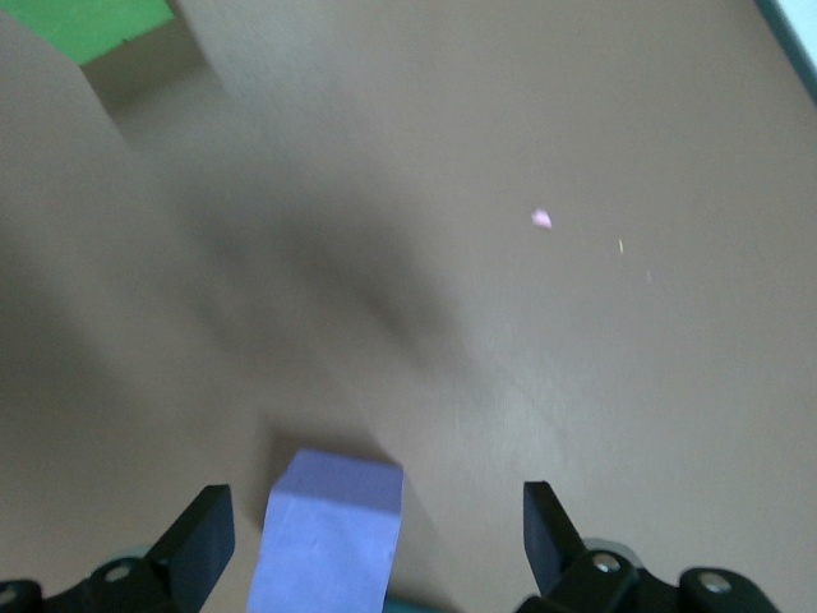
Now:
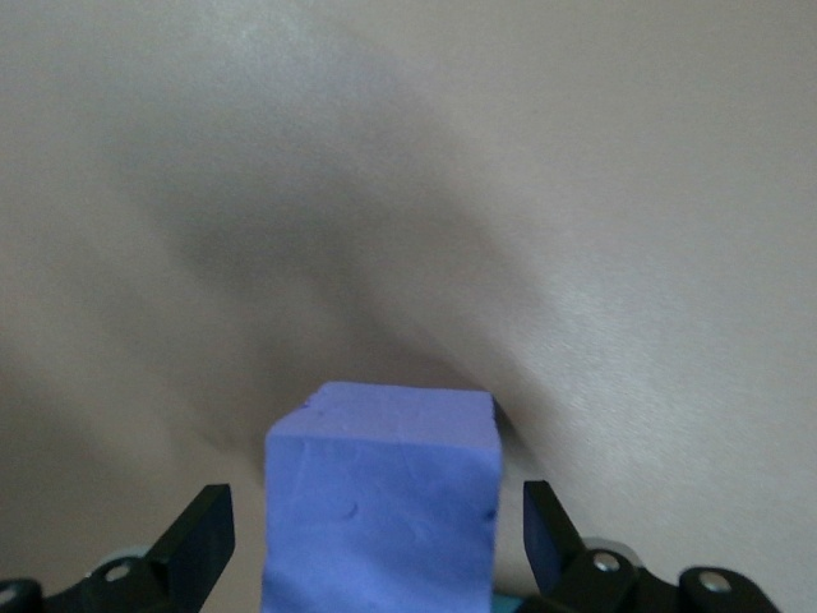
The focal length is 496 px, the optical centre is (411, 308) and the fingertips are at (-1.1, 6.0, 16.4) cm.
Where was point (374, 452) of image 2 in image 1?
[331, 507]
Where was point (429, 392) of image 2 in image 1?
[365, 466]
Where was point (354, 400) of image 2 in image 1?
[319, 468]
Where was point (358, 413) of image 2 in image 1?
[322, 480]
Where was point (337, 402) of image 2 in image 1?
[309, 470]
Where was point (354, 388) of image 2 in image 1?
[318, 457]
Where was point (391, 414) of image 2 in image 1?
[342, 482]
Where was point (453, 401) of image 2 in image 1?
[379, 475]
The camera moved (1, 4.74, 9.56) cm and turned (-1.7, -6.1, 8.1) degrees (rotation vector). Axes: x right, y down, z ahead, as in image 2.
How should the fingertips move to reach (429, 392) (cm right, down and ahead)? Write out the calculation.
In image 1: (365, 466)
Lens distortion: small
Without the rotation = (365, 466) rotated by (1.7, 6.1, -8.1) degrees = (439, 451)
Shift in y = 451 - 392 = 59 px
Pixels from centre = 451 - 308 = 143 px
Depth = (focal length * move down - pixels from centre * move ahead) / shift = (496 * 4.74 - 143 * 9.56) / 59 = (2351.04 - 1367.08) / 59 = 983.96 / 59 = 16.7 cm
Right of the camera = (x - centre x) * depth / focal length = (429 - 411) * 16.7 / 496 = 0.6 cm
Down from the camera = (y - centre y) * depth / focal length = (392 - 308) * 16.7 / 496 = 2.8 cm
Offset = (right, down, depth) - fingertips = (0.6, 2.8, 16.7) - (-1.1, 6.0, 16.4) = (1.7, -3.2, 0.3) cm
Between the fingers? no
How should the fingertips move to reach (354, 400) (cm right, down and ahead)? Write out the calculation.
In image 1: (319, 468)
Lens distortion: small
Without the rotation = (319, 468) rotated by (1.7, 6.1, -8.1) degrees = (395, 458)
Shift in y = 458 - 400 = 58 px
Pixels from centre = 458 - 308 = 150 px
Depth = (focal length * move down - pixels from centre * move ahead) / shift = (496 * 4.74 - 150 * 9.56) / 58 = (2351.04 - 1434) / 58 = 917.04 / 58 = 15.8 cm
Right of the camera = (x - centre x) * depth / focal length = (354 - 411) * 15.8 / 496 = -1.8 cm
Down from the camera = (y - centre y) * depth / focal length = (400 - 308) * 15.8 / 496 = 2.9 cm
Offset = (right, down, depth) - fingertips = (-1.8, 2.9, 15.8) - (-1.1, 6.0, 16.4) = (-0.7, -3.1, -0.6) cm
Between the fingers? no
